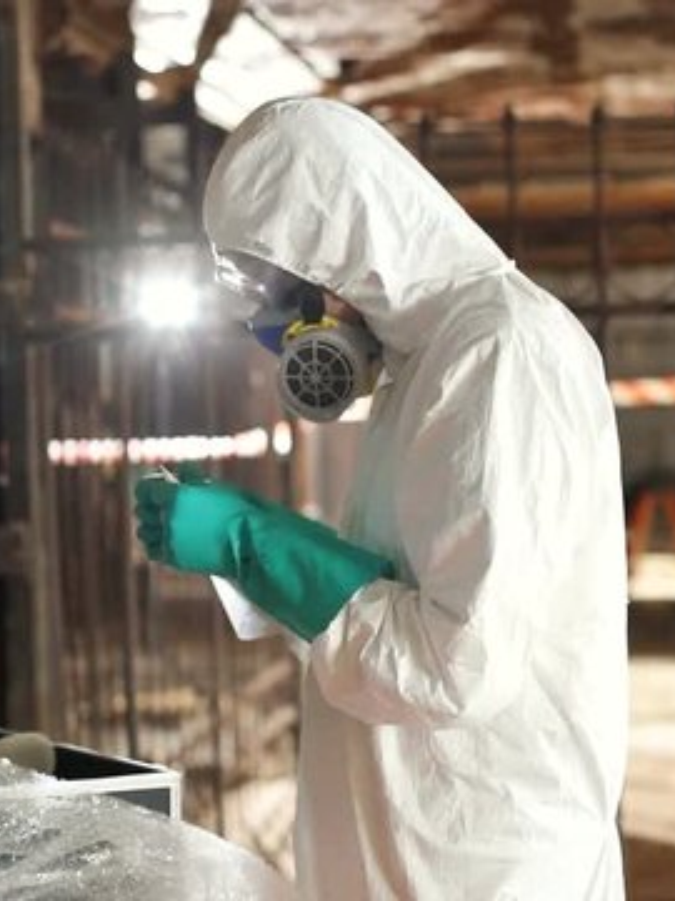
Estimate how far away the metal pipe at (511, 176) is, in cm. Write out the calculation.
Endpoints: (508, 107), (514, 259)
Real size ≈ 33.6 cm
Apparent size = √((514 - 508)² + (259 - 107)²) = 152 px
Focal length ≈ 1880 px
Distance = focal length × real size / apparent size = 1880 × 33.6 / 152 = 415.6 cm
